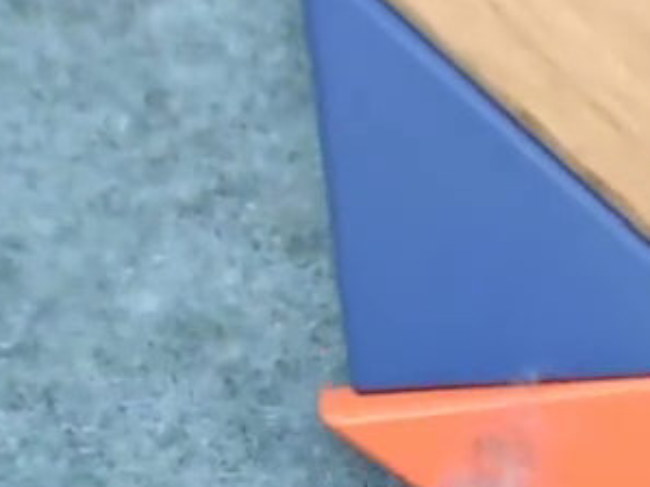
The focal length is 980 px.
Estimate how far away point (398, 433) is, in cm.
11.0
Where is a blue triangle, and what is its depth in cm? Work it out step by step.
Location: (488, 270)
Edge pixels: (348, 360), (540, 146)
Size in pixels = √((540 − 348)² + (360 − 146)²) = 288 px
True size ≈ 3.2 cm
Distance = focal length × true size ÷ size in pixels = 980 × 3.2 ÷ 288 = 10.9 cm
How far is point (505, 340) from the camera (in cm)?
10.5
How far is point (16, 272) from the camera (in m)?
0.113
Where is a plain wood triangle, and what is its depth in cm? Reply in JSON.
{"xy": [555, 9], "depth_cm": 9.6}
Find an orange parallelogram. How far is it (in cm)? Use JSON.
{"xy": [633, 472], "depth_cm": 11.1}
